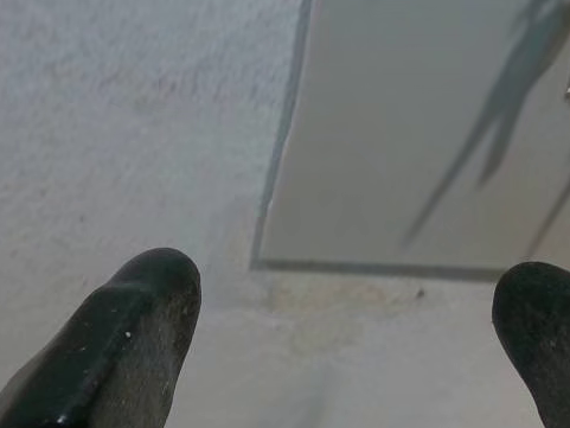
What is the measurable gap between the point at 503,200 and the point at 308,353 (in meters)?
0.13

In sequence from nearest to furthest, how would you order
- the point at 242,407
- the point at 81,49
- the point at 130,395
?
the point at 130,395
the point at 81,49
the point at 242,407

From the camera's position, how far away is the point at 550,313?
0.267 feet

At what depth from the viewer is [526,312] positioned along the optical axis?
0.291 feet

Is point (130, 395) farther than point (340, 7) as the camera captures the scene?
No

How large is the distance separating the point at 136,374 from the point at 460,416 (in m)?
0.30

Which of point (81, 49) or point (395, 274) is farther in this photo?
point (395, 274)

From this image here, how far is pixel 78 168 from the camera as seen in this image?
0.18m

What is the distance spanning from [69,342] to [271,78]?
13.9cm

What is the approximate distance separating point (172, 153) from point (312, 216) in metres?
0.07

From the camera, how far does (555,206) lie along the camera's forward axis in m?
0.24

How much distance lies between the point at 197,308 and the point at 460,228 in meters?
0.17

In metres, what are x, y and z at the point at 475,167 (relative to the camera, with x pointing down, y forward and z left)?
(-0.021, 0.221, -0.089)

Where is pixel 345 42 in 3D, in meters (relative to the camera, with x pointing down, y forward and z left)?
(-0.065, 0.184, -0.023)

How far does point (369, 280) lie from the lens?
238mm

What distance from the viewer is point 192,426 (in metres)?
0.25

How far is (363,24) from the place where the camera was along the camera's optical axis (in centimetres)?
18.2

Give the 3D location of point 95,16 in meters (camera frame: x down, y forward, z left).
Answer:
(-0.065, 0.164, 0.062)

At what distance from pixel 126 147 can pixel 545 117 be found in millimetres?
184

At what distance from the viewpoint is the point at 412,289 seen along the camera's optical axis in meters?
0.25

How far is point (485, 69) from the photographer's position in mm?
200

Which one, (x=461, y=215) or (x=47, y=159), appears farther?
(x=461, y=215)

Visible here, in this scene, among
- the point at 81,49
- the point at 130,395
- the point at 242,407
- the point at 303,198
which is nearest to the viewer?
the point at 130,395
